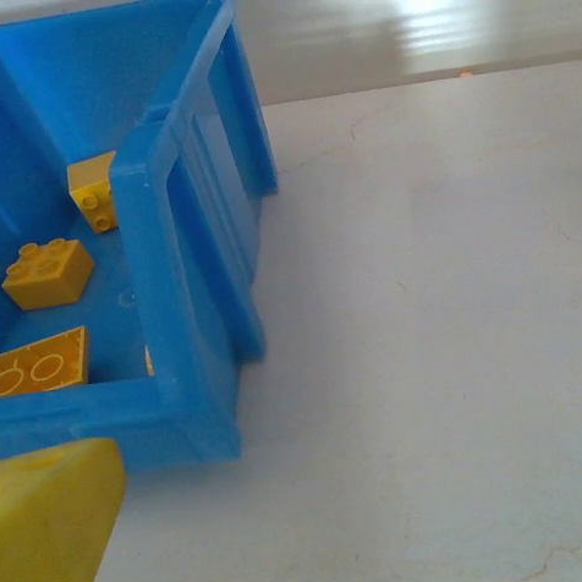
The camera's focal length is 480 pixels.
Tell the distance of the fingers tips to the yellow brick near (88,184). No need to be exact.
11 inches
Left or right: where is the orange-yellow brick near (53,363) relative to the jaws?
left
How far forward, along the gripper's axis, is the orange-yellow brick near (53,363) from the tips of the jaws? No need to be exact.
4 inches
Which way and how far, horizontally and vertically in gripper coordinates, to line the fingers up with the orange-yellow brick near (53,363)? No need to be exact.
left by 5 inches; down by 2 inches
